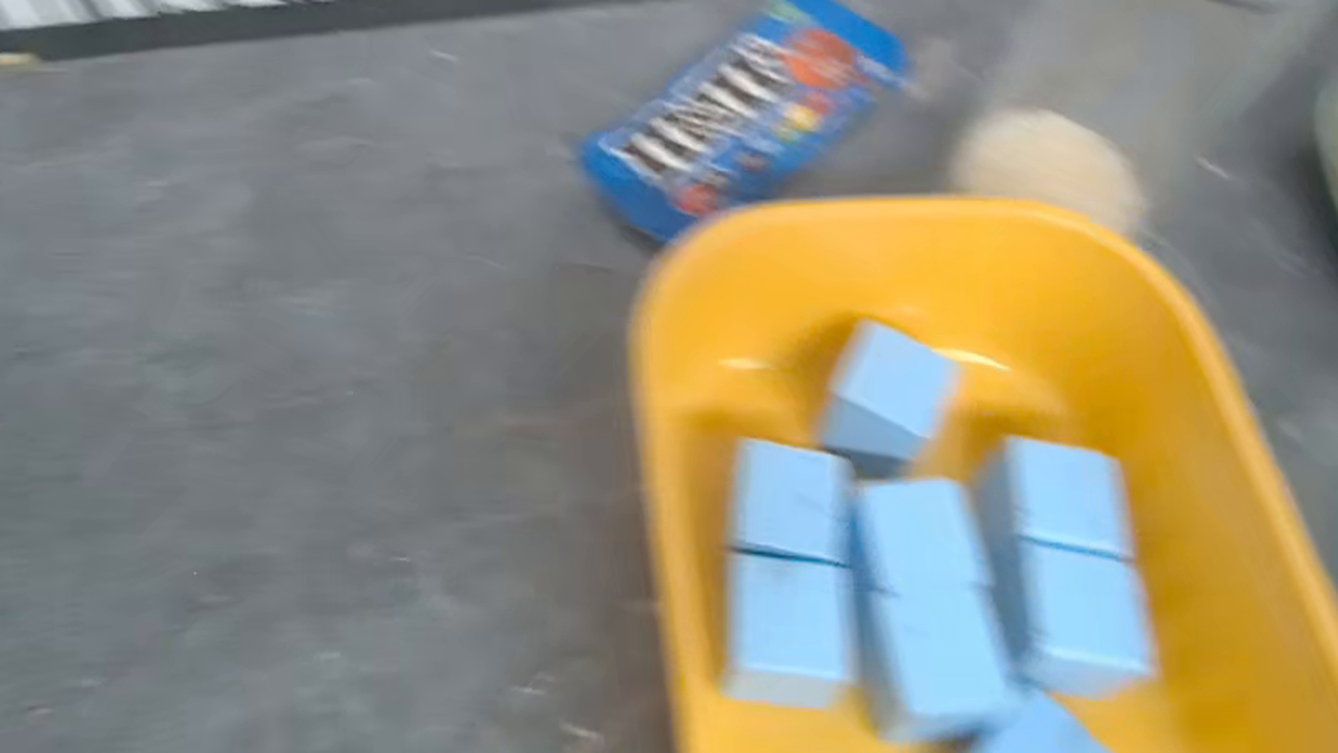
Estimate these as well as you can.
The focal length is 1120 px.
1. If you swept your eyes down from the top edge of the picture, which of the blue building blocks or the blue candy packet seen at x=741, y=106 would you come to first?
1: the blue building blocks
2: the blue candy packet
2
2. If you index the photo as a matrix with rows counted from the top, does the blue candy packet seen at x=741, y=106 sit in a later row than the blue building blocks?
1: yes
2: no
2
3. Cropping away the half of the image without the blue building blocks, which half would be kept, left or right?
1: left
2: right
2
4. Between the blue building blocks and the image centre, which has the smaller pixel x-coordinate, the centre or the object?
1: the centre
2: the object
1
